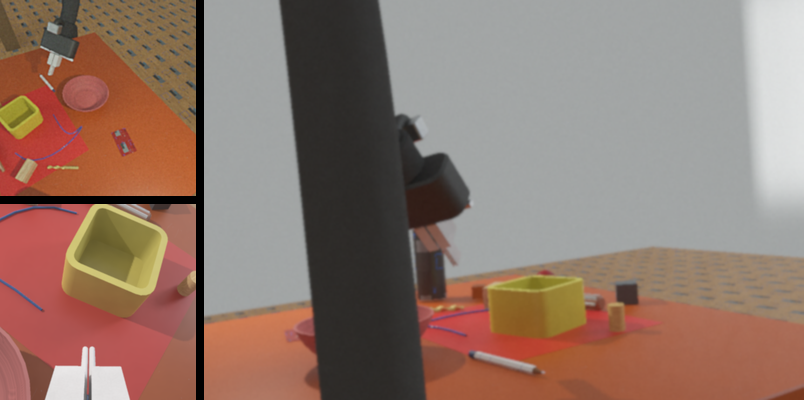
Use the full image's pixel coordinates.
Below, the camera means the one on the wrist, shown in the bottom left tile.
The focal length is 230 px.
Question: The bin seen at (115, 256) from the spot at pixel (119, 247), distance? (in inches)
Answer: 0.6 in

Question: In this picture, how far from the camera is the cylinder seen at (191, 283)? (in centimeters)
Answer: 30.1 cm

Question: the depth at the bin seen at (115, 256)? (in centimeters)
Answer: 32.7 cm

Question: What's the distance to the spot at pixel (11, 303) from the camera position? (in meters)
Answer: 0.267 m

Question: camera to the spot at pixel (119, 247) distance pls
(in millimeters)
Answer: 329 mm

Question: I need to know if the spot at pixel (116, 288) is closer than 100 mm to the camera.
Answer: nope

